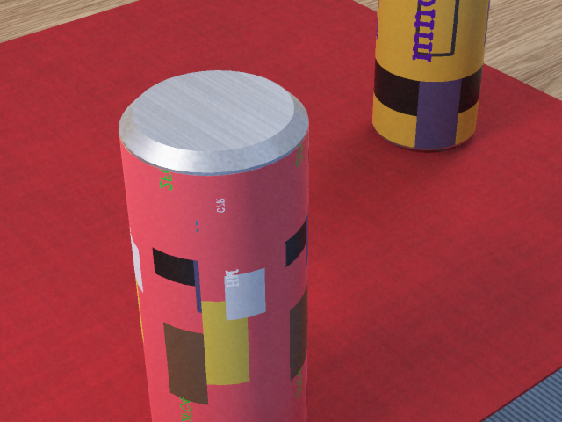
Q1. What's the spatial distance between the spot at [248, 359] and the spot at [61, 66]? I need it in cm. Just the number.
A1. 33.8

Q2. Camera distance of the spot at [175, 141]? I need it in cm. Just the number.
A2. 27.5

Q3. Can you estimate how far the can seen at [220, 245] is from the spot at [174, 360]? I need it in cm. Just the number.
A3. 4.9

